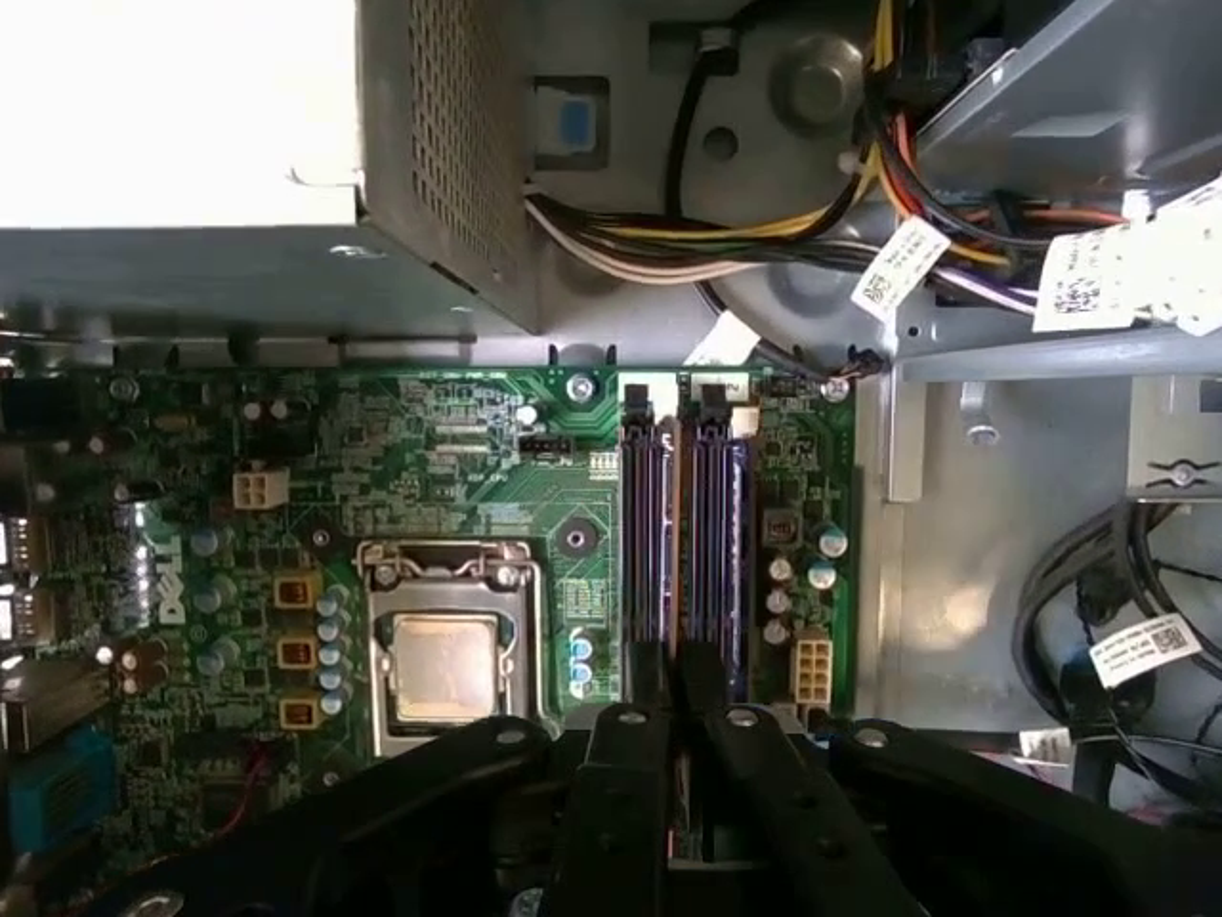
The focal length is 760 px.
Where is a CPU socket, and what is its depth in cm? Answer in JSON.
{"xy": [455, 606], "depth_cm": 21.8}
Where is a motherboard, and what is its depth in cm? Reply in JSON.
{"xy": [281, 574], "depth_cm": 21.9}
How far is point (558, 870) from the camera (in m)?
0.076
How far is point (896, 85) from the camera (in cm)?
15.2
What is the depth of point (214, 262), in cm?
9.3
